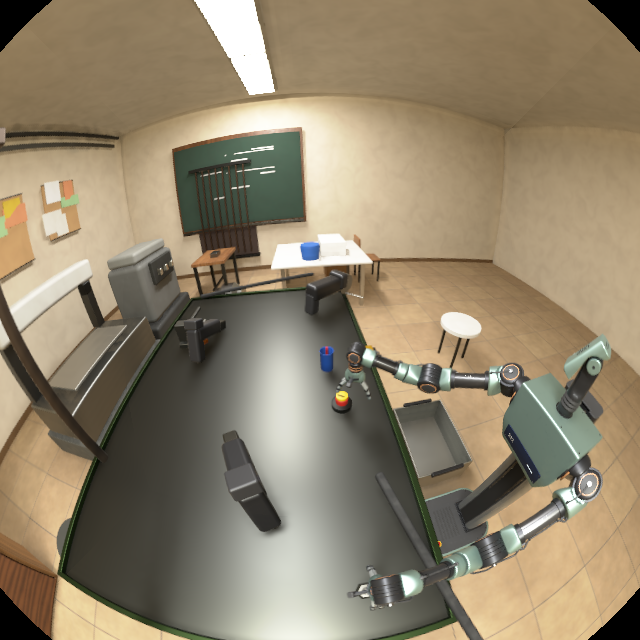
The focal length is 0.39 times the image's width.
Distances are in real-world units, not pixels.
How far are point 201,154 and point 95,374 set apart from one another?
15.357 feet

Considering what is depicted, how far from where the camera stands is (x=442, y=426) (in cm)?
185.7

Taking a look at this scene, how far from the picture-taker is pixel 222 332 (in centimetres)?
183.5

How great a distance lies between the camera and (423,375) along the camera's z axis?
88.2cm

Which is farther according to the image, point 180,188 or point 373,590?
point 180,188

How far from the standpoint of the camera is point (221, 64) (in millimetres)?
2056

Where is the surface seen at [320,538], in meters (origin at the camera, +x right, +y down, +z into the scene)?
(0.002, 0.772, 0.653)

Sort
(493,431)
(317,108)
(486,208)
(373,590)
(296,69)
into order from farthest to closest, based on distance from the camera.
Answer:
(486,208)
(317,108)
(296,69)
(493,431)
(373,590)

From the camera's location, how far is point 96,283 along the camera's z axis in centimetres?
358.1

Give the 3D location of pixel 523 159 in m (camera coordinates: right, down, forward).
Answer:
(5.021, -3.960, 3.832)

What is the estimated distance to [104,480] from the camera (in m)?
0.715

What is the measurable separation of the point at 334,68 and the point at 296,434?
4.856 meters

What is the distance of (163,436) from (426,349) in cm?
285.6

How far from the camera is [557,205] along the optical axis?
10.824ft

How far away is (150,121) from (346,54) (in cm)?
433.7

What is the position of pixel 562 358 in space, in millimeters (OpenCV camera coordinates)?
(3550, 564, 2428)

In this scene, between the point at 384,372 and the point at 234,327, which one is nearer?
the point at 234,327

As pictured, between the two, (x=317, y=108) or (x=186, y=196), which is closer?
(x=317, y=108)

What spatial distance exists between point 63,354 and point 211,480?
4233mm

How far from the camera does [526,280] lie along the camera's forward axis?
4.776 m

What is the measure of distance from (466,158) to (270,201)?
487.5 cm

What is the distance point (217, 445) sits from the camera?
100.2 centimetres

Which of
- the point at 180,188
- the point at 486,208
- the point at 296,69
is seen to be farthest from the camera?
the point at 486,208
